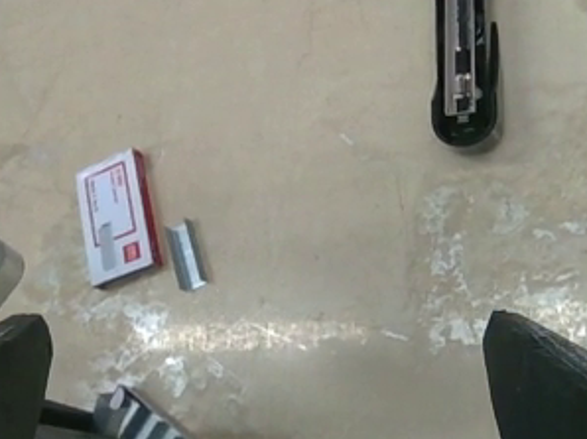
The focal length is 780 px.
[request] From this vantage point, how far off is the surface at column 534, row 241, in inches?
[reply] 13
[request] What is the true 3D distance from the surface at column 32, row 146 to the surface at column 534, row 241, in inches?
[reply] 12
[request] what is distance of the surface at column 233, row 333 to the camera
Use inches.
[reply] 15
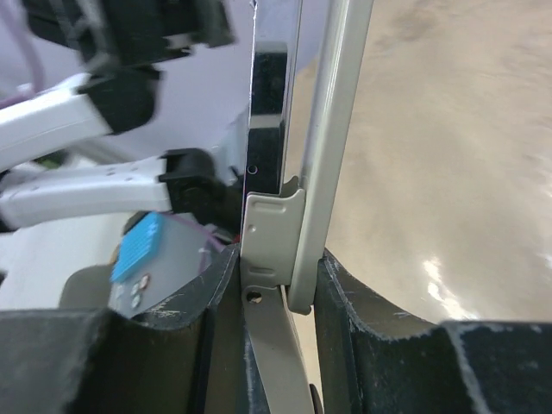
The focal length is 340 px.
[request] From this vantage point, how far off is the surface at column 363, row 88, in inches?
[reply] 18
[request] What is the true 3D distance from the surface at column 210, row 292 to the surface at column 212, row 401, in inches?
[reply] 1
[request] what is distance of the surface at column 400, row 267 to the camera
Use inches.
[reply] 12
